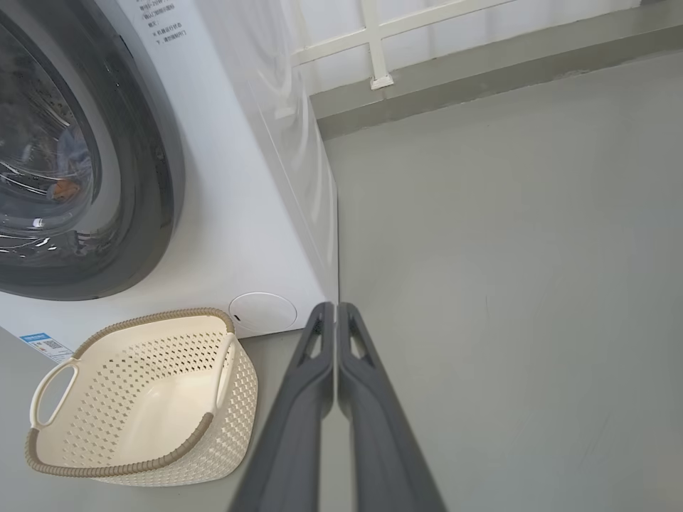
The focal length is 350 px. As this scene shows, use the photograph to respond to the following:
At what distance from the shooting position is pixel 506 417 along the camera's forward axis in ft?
1.28

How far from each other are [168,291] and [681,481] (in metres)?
0.60

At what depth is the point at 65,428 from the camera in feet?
1.47

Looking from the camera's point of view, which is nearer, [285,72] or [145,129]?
[145,129]

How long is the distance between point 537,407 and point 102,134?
0.52 meters

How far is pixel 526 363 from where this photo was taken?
0.43 m

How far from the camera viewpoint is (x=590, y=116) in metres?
0.76

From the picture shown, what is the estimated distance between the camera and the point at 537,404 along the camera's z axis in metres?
0.39

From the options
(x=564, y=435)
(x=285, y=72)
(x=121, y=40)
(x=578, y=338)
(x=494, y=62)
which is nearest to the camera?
(x=121, y=40)

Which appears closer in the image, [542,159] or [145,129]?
[145,129]

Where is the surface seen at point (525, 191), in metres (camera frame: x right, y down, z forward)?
(0.340, -0.119, 0.651)

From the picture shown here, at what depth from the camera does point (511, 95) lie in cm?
93.2

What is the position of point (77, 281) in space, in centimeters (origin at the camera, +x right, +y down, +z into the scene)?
(-33.3, 3.3, 41.5)

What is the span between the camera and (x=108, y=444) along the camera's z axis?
49.4cm

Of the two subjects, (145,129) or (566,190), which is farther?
(566,190)

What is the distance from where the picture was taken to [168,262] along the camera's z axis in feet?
1.47

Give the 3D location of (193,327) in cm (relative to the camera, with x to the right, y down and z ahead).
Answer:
(-22.0, 10.6, 50.3)

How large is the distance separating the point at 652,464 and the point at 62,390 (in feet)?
2.36

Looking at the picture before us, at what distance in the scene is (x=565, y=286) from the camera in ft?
1.60

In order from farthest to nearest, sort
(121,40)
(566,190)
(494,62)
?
(494,62) → (566,190) → (121,40)

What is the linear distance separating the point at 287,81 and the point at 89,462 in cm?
61.7

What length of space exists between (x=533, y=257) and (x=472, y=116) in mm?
516

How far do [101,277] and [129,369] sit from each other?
0.713 feet
